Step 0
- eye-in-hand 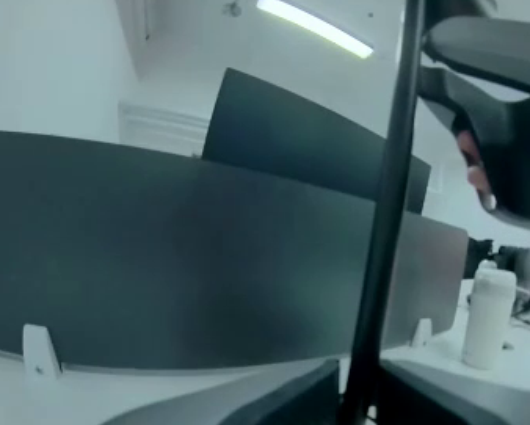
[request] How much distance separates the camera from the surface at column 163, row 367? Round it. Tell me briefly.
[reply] 26 centimetres or so.
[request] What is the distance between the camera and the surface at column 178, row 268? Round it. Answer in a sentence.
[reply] That's 27 centimetres.
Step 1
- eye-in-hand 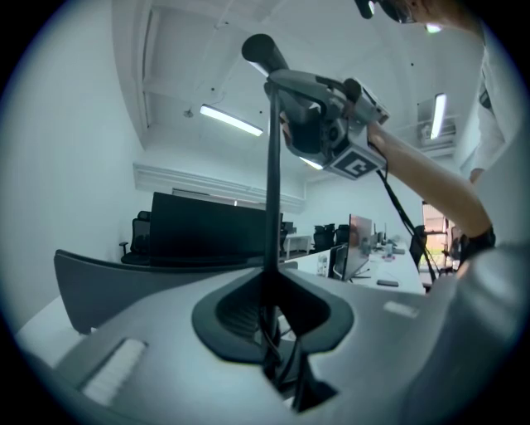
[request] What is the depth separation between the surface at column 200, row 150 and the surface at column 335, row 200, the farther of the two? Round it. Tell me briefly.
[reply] Just about 110 centimetres.
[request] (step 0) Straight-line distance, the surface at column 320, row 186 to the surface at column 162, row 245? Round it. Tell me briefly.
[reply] 34 centimetres
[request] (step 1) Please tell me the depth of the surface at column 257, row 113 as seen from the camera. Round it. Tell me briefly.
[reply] Maybe 240 centimetres.
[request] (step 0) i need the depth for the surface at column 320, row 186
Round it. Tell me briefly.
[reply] Estimated at 50 centimetres.
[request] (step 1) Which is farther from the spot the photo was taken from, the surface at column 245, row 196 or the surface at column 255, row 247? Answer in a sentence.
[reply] I'd go with the surface at column 245, row 196.
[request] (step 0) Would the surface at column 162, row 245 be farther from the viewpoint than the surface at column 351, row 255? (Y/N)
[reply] N
